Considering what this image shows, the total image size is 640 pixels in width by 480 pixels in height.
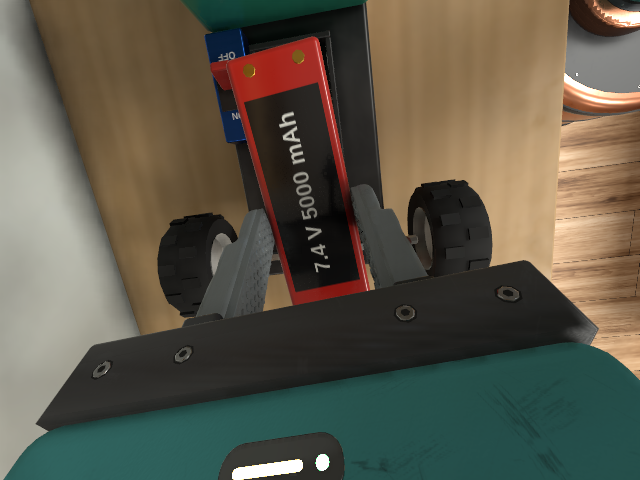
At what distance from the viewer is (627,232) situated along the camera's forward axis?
46.49 inches

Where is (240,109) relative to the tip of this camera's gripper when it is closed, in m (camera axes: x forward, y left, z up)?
(-0.015, 0.034, 0.049)

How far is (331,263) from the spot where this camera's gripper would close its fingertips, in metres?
0.03

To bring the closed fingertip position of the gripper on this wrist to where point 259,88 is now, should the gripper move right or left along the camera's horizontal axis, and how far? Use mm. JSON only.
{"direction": "left", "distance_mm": 24}

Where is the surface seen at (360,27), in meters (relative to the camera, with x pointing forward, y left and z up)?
(0.209, -0.030, 0.159)

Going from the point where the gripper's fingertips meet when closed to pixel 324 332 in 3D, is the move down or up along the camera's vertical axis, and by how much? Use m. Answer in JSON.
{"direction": "down", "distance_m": 0.034}

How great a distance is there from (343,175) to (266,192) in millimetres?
41

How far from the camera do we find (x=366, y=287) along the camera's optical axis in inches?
6.15

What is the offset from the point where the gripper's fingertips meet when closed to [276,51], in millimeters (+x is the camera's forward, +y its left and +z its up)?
(-22, 15, 73)

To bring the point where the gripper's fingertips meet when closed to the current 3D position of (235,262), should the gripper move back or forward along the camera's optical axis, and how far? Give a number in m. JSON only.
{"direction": "back", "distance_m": 0.041}

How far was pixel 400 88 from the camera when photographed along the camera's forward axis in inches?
11.76

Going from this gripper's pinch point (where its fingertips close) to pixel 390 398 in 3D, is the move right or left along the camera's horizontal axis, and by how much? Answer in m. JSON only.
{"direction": "right", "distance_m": 0.016}

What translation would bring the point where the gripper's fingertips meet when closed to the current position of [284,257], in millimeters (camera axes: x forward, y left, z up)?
(2, 15, -24)

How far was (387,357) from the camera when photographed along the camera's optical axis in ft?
0.17

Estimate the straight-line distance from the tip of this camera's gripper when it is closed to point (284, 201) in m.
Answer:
0.02

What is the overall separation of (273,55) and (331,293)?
4.82 inches

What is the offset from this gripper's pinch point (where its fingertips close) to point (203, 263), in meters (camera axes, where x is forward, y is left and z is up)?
(0.065, 0.085, -0.033)

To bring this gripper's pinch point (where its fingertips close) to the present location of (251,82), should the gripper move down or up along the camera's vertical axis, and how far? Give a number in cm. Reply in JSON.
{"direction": "up", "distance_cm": 6.1}

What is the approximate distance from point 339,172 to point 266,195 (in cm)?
4.0

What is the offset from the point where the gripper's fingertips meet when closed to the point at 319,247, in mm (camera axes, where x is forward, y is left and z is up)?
(-1, -5, -18)
